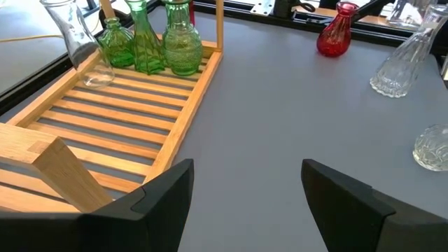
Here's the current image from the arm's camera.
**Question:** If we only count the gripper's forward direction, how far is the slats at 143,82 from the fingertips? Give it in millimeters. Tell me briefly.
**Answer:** The gripper's remaining advance to be level with the slats at 143,82 is 321 millimeters.

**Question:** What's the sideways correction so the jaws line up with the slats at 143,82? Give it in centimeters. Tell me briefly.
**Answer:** Laterally, the slats at 143,82 lies away from the gripper tips by 16.2 centimeters left.

